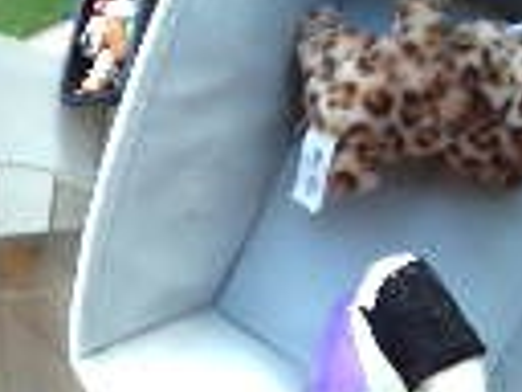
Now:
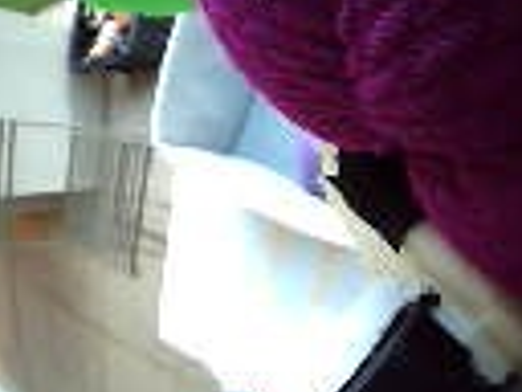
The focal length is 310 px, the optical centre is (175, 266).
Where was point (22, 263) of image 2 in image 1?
[8, 291]
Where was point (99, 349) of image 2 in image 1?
[81, 390]
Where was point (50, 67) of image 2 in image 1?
[40, 99]
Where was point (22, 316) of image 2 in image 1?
[6, 344]
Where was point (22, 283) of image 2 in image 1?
[7, 312]
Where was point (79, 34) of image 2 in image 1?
[74, 64]
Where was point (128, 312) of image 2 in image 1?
hidden
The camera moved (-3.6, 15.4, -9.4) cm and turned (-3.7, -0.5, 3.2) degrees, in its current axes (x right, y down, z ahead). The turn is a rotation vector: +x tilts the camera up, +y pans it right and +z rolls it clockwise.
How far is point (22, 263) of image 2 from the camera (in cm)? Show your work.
Match in image 1: (8, 291)
Lens distortion: too large to triangulate
Depth by eye ≈ 242.6 cm
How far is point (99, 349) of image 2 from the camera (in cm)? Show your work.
Match in image 1: (81, 390)
Lens distortion: too large to triangulate
Depth by eye ≈ 202.8 cm
